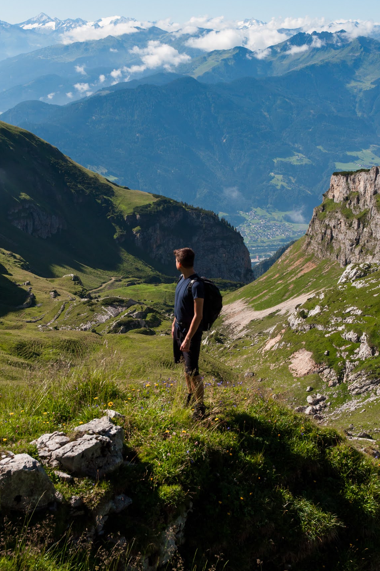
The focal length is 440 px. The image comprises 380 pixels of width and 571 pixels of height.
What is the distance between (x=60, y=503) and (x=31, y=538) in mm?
839

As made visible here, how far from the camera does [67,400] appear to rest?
9.84 m

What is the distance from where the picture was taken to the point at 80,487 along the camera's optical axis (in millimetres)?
7560

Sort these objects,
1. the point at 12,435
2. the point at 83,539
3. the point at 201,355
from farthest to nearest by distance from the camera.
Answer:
the point at 201,355 > the point at 12,435 > the point at 83,539

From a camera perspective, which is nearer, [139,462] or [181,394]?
[139,462]

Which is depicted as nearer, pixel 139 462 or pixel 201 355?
pixel 139 462

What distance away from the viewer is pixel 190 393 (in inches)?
408

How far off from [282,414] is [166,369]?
100ft

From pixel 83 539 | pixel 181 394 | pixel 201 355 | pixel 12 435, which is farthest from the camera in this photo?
pixel 201 355

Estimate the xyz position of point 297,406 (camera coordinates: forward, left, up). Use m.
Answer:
(60.43, -14.69, -16.67)

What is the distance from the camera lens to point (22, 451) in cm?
778

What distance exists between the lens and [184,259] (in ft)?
33.6

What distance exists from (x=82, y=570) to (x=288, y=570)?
4240 millimetres

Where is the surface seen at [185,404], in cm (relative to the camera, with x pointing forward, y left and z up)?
(1029, 11, -278)

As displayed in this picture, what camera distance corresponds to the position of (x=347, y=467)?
1090 cm

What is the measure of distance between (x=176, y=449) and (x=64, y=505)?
2388mm

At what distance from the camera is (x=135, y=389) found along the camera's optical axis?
11.3 metres

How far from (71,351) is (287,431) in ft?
163

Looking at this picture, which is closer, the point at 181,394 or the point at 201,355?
the point at 181,394

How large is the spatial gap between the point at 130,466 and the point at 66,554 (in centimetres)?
191

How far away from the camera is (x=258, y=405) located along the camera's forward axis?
11.6 metres

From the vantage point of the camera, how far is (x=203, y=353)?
69.8 meters

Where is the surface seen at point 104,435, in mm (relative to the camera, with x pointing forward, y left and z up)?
(8204, 1599, -2804)
